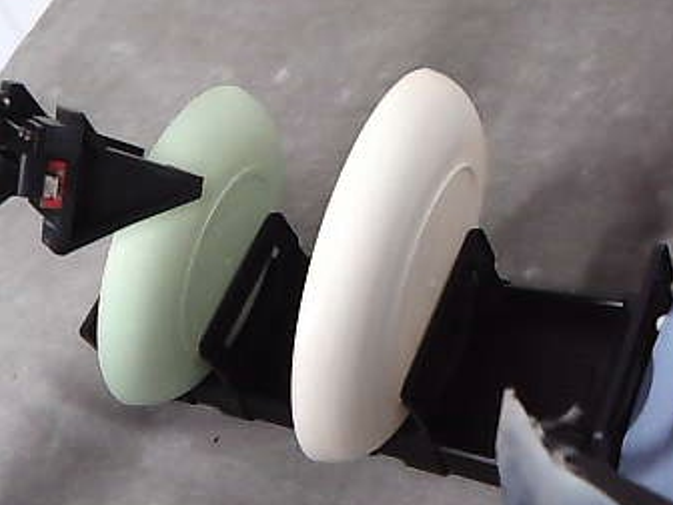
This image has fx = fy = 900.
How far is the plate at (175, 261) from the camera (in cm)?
50.3
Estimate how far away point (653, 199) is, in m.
0.523
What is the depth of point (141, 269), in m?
0.458
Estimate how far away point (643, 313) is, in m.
0.413
